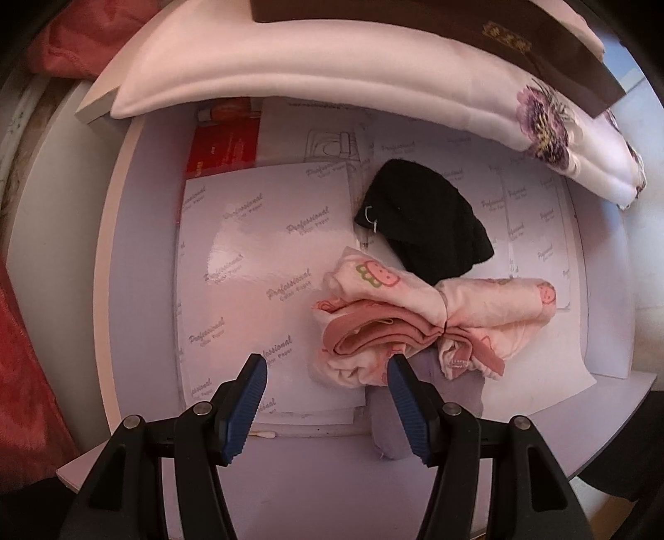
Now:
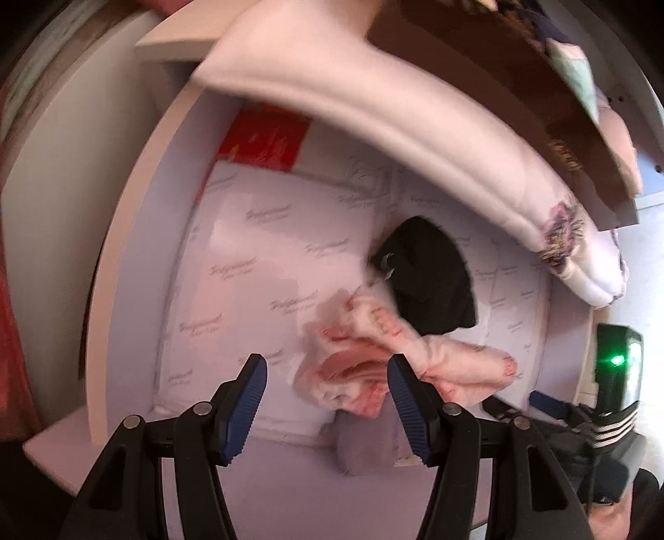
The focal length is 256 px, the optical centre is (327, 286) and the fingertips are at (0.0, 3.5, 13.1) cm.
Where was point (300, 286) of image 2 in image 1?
[291, 268]
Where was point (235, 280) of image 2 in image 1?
[227, 281]
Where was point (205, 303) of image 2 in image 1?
[206, 310]
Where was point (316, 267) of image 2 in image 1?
[303, 244]
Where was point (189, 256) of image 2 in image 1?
[182, 272]
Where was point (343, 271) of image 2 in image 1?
[332, 240]
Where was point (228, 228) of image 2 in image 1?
[210, 235]
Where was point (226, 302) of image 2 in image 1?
[225, 304]
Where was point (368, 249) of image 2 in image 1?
[351, 211]
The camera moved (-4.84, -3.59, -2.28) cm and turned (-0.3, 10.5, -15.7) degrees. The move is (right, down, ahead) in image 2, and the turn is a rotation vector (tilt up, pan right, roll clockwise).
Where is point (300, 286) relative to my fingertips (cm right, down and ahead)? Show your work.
In image 1: (291, 268)
Lens distortion: small
Corrected for the turn = (291, 268) rotated by (0.3, -10.5, 15.7) degrees = (249, 250)
Shift in x = 249 - 300 = -51 px
Pixels from centre = 249 - 327 = -78 px
Depth = (focal length * move right - pixels from centre * move ahead) / shift = (256 * (-4.84) - (-78) * (-2.28)) / (-51) = (-1239.04 - 177.84) / (-51) = -1416.88 / (-51) = 27.8 cm
Right of the camera = (x - centre x) * depth / focal length = (300 - 327) * 27.8 / 256 = -2.9 cm
Down from the camera = (y - centre y) * depth / focal length = (286 - 286) * 27.8 / 256 = 0.0 cm
Offset = (right, down, depth) - fingertips = (-2.9, 0.0, 27.8) - (0.0, 3.5, 13.1) = (-2.9, -3.5, 14.7) cm
Would the fingertips close on that exact spot? no
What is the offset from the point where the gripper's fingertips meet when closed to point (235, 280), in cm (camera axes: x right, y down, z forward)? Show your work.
In image 1: (227, 281)
Lens distortion: small
Corrected for the turn = (227, 281) rotated by (0.3, -10.5, 15.7) degrees = (175, 243)
Shift in x = 175 - 235 = -60 px
Pixels from centre = 175 - 327 = -152 px
Depth = (focal length * move right - pixels from centre * move ahead) / shift = (256 * (-4.84) - (-152) * (-2.28)) / (-60) = (-1239.04 - 346.56) / (-60) = -1585.6 / (-60) = 26.4 cm
Right of the camera ~ -10.0 cm
Down from the camera ~ -0.6 cm
Offset = (right, down, depth) - fingertips = (-10.0, -0.6, 26.4) - (0.0, 3.5, 13.1) = (-10.0, -4.1, 13.3) cm
Would the fingertips close on that exact spot? no
